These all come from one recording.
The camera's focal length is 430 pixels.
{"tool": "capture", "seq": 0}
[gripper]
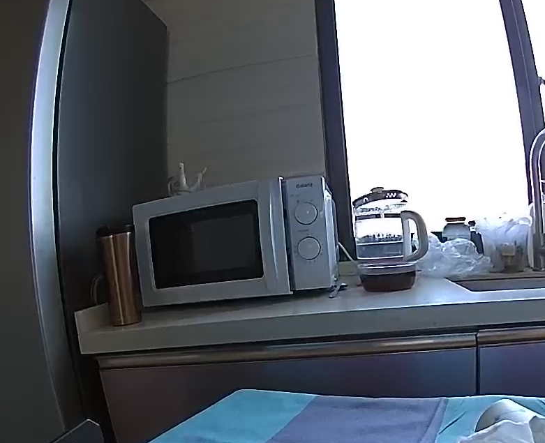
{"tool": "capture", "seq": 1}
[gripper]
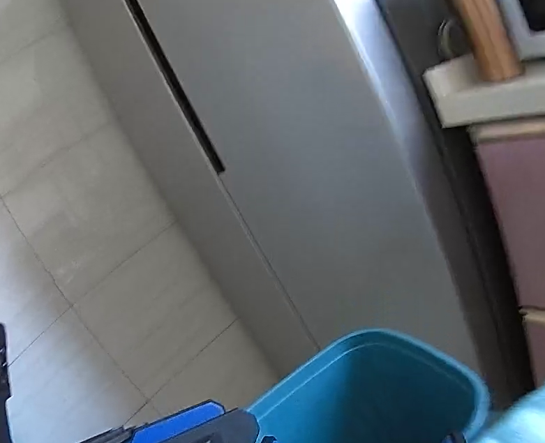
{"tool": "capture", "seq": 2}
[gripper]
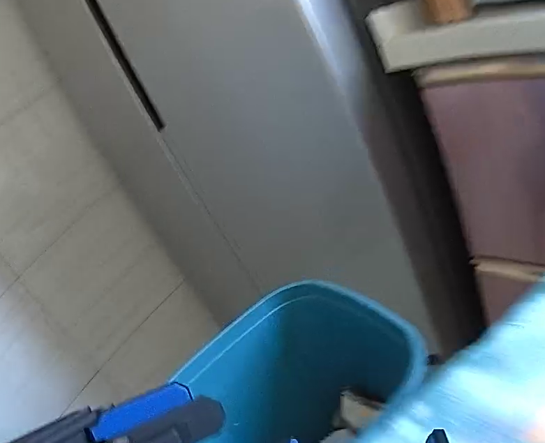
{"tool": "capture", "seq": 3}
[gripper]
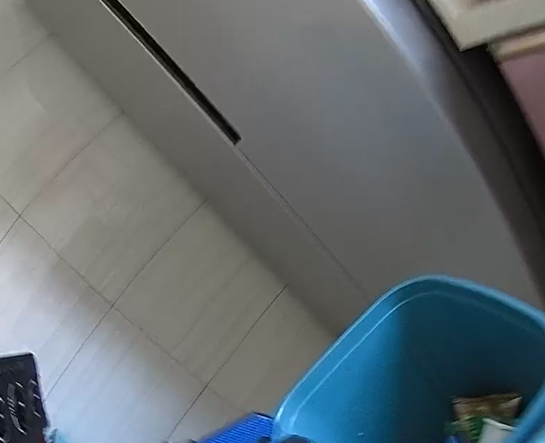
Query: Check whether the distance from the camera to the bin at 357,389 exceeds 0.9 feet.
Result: yes
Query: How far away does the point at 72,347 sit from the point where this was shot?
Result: 3.7 feet.
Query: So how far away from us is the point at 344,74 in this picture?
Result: Looks like 1.9 feet.
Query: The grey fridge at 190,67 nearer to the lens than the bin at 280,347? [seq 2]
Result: no
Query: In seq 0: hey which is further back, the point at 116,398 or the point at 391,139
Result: The point at 391,139 is the more distant one.
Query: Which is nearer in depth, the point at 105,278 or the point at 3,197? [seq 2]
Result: The point at 3,197, I think.
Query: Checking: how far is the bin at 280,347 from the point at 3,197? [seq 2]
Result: They're about 3.4 feet apart.
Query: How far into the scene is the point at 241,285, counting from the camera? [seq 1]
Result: 4.1 feet from the camera.
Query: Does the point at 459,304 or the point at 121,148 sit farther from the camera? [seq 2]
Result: I'd go with the point at 121,148.
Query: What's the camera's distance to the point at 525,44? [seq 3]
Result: It's roughly 1.4 feet from the lens.
